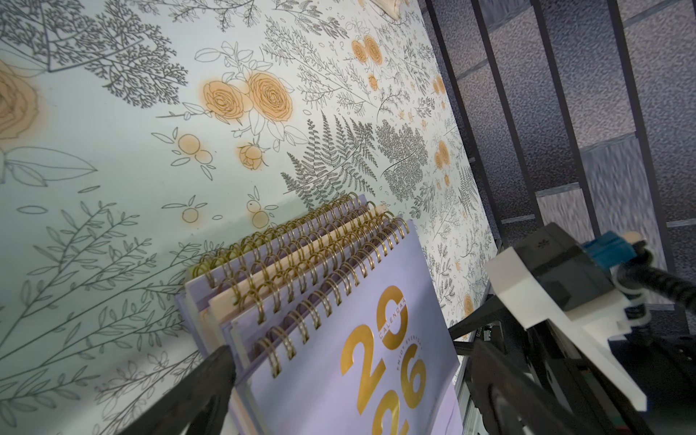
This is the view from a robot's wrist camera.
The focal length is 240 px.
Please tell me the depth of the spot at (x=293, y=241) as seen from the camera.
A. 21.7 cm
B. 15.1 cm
B.
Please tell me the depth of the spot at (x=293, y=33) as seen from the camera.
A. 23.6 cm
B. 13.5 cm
A.
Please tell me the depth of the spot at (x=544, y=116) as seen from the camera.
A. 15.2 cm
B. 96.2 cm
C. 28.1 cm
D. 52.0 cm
D.
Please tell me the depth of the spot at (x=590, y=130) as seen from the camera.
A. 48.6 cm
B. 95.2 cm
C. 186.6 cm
A.
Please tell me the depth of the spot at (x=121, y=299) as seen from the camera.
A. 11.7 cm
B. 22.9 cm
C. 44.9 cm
A.
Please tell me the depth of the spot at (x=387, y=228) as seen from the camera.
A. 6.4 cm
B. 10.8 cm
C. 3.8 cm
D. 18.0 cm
D.
